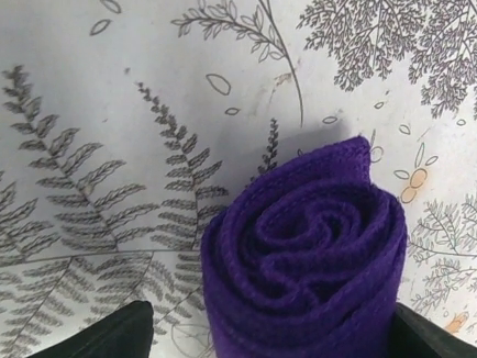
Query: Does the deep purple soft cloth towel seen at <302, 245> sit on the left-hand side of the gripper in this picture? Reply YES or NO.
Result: NO.
